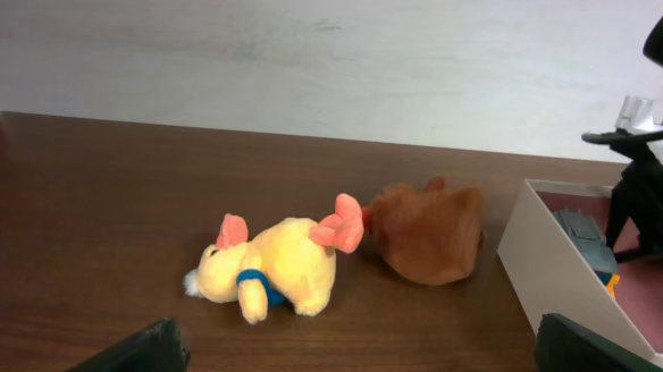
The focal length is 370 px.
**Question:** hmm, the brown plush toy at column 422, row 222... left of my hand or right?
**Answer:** right

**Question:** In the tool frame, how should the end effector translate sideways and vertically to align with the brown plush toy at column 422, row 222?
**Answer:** 2.0 in to the right, 3.4 in down

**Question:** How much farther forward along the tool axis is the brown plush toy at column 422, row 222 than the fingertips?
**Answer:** 8.5 in

